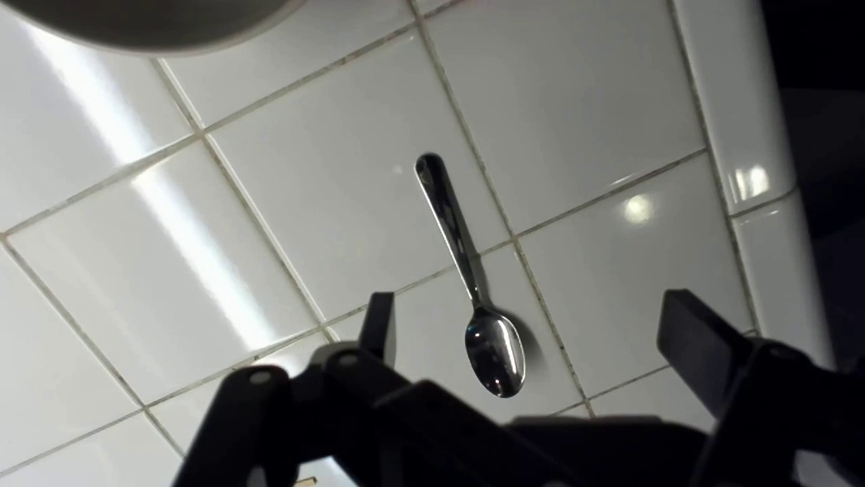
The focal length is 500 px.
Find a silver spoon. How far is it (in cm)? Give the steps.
Position in the image: (494, 345)
Endpoints: (440, 157), (508, 396)
Size in the image = sqrt((508 - 440)^2 + (396 - 157)^2) = 248 px
True size: about 13.4 cm
Distance from the camera = focal length * true size / size in the image = 500 * 13.4 / 248 = 27.0 cm
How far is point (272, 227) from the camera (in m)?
0.24
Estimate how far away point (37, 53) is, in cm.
21.4
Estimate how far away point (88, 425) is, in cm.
27.8
